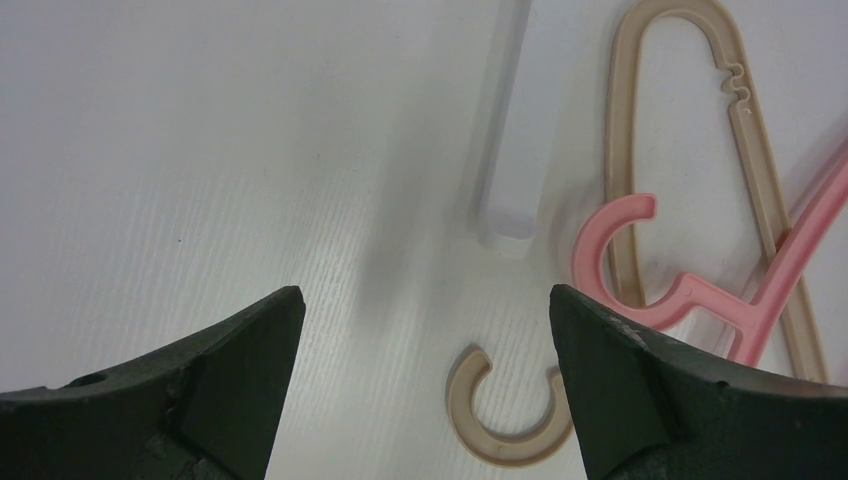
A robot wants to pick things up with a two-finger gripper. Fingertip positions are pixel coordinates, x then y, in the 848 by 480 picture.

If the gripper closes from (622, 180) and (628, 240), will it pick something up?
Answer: Yes

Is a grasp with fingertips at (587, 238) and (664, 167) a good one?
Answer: No

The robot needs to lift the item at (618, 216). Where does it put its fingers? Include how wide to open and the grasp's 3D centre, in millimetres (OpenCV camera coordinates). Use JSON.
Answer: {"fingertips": [[563, 209], [622, 250]], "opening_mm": 43, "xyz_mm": [96, -7, 253]}

